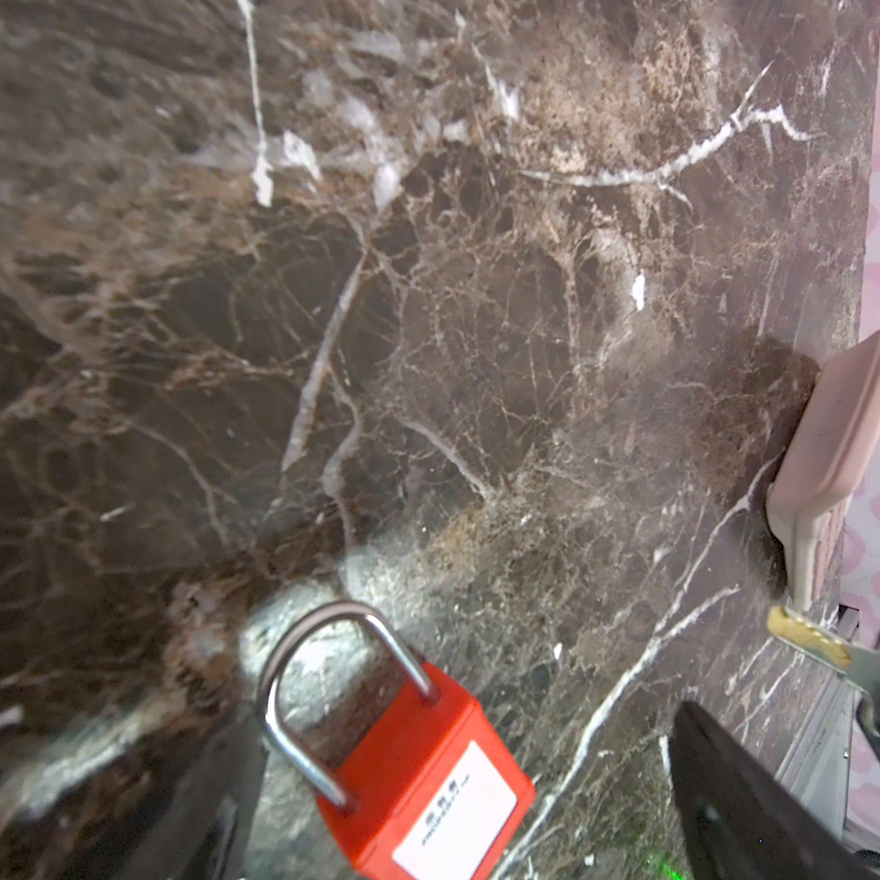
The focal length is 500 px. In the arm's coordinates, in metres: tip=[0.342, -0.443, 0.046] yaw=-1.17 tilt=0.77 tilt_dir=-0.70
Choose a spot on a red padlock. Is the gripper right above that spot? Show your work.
Red padlock: at (428, 796)
Going straight down, the gripper lands at: (363, 657)
Error right in the picture ≈ 0.005 m
Error up in the picture ≈ -0.025 m
Picture right, in the arm's axes = (cos(yaw), sin(yaw)) = (cos(-1.17), sin(-1.17)) = (0.390, -0.921)
Picture up, in the arm's axes = (-sin(yaw), cos(yaw)) = (0.921, 0.390)
Move = error right × picture right + error up × picture up = 0.005 × (0.390, -0.921) + (-0.025) × (0.921, 0.390) = (-0.021, -0.014) m
Target = tip + move = (0.342, -0.443) + (-0.021, -0.014) = (0.321, -0.457) m
Length of the move = √((-0.021)² + (-0.014)²) = 0.025 m
Lined up (within 0.02 m)? 0.025 ≥ 0.02, so no
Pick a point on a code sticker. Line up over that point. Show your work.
Code sticker: at (443, 849)
Going straight down, the gripper lands at: (363, 657)
Error right in the picture ≈ 0.010 m
Error up in the picture ≈ -0.041 m
Picture right, in the arm's axes = (cos(yaw), sin(yaw)) = (cos(-1.17), sin(-1.17)) = (0.390, -0.921)
Picture up, in the arm's axes = (-sin(yaw), cos(yaw)) = (0.921, 0.390)
Move = error right × picture right + error up × picture up = 0.010 × (0.390, -0.921) + (-0.041) × (0.921, 0.390) = (-0.034, -0.025) m
Target = tip + move = (0.342, -0.443) + (-0.034, -0.025) = (0.308, -0.468) m
Length of the move = √((-0.034)² + (-0.025)²) = 0.042 m
Already lined up (within 0.02 m)? 0.042 ≥ 0.02, so no
